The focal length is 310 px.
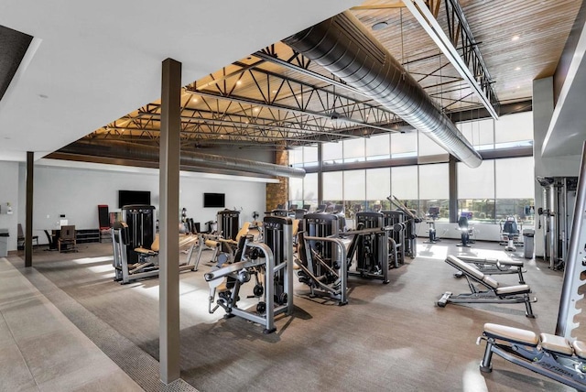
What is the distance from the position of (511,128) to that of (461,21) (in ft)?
25.6

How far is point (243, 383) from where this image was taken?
8.11ft

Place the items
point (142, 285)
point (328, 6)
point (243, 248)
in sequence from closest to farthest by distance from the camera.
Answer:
point (328, 6), point (243, 248), point (142, 285)

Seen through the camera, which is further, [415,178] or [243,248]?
[415,178]

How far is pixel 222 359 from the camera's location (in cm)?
286

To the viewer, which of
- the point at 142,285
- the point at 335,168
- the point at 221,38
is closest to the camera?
the point at 221,38

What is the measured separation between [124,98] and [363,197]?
39.1ft

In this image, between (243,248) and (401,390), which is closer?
(401,390)

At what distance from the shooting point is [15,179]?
28.7ft

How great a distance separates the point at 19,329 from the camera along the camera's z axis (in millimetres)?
3537

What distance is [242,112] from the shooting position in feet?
34.1

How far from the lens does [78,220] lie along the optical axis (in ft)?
35.8

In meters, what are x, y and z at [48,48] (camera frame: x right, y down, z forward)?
(-1.93, -1.17, 2.41)

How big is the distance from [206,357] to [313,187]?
44.7 feet

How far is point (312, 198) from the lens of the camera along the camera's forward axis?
16.2m

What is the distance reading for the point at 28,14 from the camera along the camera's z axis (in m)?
1.94

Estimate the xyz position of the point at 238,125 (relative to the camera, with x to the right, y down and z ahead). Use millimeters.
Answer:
(-1900, -2443, 10664)

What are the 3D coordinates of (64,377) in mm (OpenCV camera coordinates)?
(-1931, 1536, 2584)

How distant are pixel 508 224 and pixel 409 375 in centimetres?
852

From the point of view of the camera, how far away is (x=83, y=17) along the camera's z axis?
199cm

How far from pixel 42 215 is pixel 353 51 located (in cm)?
1163

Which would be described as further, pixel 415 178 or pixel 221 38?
pixel 415 178

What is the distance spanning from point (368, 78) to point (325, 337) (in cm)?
299
